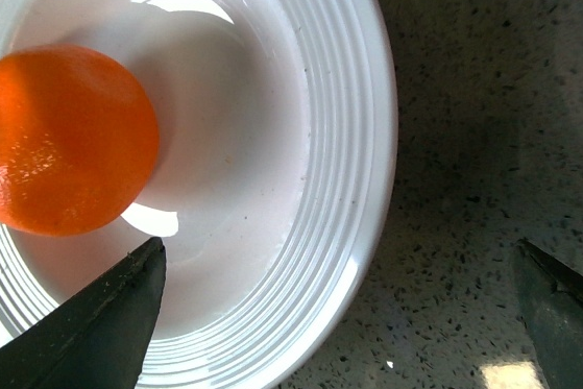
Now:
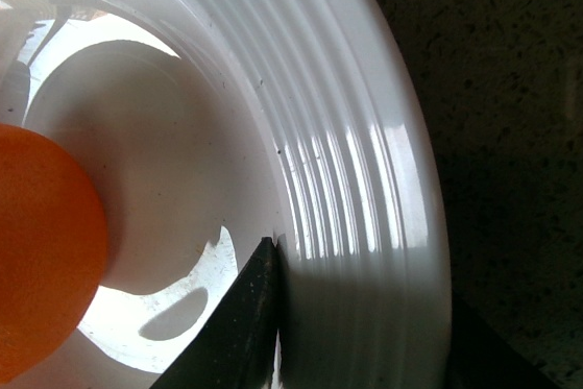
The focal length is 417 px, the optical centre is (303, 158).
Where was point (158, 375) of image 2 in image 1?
[172, 260]
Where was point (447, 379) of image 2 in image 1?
on the gripper
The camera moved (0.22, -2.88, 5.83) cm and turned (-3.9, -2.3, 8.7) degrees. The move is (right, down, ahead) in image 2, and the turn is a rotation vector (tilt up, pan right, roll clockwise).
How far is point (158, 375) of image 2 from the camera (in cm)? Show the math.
Match in image 1: (172, 260)
Lens distortion: small
With the camera's turn undone = (172, 260) rotated by (3.9, 2.3, -8.7) degrees = (206, 246)
Parallax in y = 246 − 375 = -129 px
Pixels from centre = 246 − 158 = 88 px
Depth = (focal length × move down − pixels from centre × move ahead) / parallax = (417 × (-2.88) − 88 × 5.83) / (-129) = (-1200.96 − 513.04) / (-129) = -1714 / (-129) = 13.3 cm
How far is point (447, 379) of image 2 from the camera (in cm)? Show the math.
Match in image 1: it moves with the camera, so can't triangulate
Estimated depth ≈ 7.0 cm
